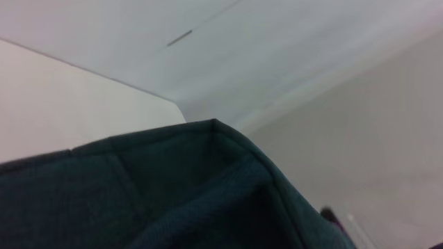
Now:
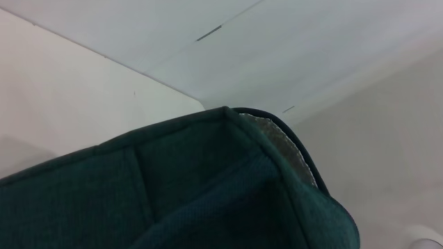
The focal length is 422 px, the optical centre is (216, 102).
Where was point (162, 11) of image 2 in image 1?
[128, 18]
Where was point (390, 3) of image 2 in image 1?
[362, 3]
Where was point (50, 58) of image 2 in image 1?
[10, 70]
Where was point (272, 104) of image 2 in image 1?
[250, 102]
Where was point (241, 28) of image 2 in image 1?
[212, 31]
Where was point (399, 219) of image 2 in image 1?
[377, 211]
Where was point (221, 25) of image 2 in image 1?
[191, 30]
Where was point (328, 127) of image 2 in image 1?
[307, 122]
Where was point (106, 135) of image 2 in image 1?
[71, 147]
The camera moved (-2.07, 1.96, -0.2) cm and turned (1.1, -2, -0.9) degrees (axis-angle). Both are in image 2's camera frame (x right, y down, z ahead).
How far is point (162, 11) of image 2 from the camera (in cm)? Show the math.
Same point in image 1: (128, 18)
Lens distortion: small
Corrected for the turn = (128, 18) rotated by (-1.1, 2, 0.9) degrees = (145, 26)
Shift in x = 145 − 162 = -17 px
Pixels from centre = 145 − 216 = -71 px
Depth = (focal length × move right − pixels from centre × move ahead) / shift = (422 × (-2.07) − (-71) × (-0.2)) / (-17) = (-873.54 − 14.2) / (-17) = -887.74 / (-17) = 52.2 cm
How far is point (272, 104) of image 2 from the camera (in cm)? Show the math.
Same point in image 1: (250, 102)
Lens distortion: small
Corrected for the turn = (250, 102) rotated by (-1.1, 2, 0.9) degrees = (265, 111)
Shift in x = 265 − 272 = -7 px, too small to triangulate
Depth by eye ≈ 121.5 cm
